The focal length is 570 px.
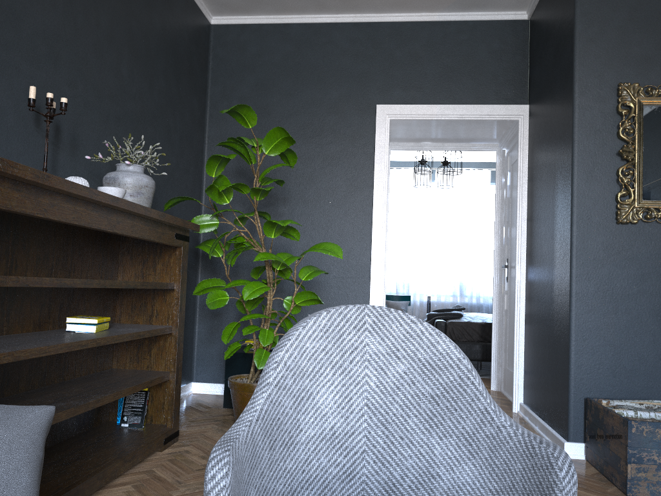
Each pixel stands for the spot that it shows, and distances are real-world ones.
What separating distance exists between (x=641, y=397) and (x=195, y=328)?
308 cm

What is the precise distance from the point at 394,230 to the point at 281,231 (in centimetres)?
564

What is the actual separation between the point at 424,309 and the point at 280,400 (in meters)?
7.82

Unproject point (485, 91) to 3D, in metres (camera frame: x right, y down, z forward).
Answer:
(1.18, -1.26, 4.35)

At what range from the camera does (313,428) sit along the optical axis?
119 cm

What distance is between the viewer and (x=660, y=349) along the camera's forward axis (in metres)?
3.04

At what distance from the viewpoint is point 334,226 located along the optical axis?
4.42m

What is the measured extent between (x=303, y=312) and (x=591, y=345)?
82.4 inches

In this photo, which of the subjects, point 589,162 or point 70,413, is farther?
point 589,162

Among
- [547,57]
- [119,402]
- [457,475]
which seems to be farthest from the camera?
[547,57]

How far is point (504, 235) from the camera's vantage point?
511 centimetres

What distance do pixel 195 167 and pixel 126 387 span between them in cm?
223

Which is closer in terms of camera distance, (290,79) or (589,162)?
(589,162)

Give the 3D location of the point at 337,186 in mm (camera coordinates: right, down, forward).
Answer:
(58, -549, 4443)

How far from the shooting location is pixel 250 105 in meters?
4.56

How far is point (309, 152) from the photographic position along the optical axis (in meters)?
4.48

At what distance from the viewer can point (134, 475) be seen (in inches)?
98.5

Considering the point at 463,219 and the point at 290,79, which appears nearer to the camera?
the point at 290,79

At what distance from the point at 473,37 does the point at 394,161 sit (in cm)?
482

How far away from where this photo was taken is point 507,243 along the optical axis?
16.5 feet

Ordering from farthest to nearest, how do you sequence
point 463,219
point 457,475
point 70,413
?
point 463,219, point 70,413, point 457,475

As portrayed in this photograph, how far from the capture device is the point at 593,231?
10.2ft

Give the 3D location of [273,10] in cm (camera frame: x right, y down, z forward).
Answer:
(-45, -193, 448)
